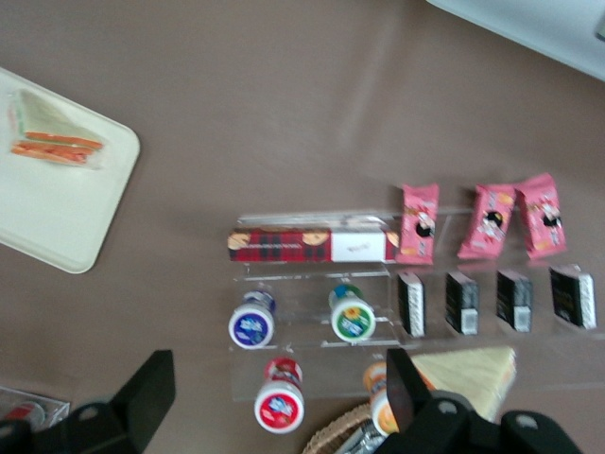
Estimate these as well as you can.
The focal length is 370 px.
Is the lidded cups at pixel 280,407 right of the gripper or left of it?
left
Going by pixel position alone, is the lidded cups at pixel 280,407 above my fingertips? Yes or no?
No
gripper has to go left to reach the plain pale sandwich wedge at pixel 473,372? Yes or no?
No
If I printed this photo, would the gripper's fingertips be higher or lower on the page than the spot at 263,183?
Lower
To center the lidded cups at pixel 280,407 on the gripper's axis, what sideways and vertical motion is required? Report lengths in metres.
0.02 to the left, 0.18 down
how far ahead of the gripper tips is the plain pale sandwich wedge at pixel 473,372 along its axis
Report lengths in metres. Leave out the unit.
0.27
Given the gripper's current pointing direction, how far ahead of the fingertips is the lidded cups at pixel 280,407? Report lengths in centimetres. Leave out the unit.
23
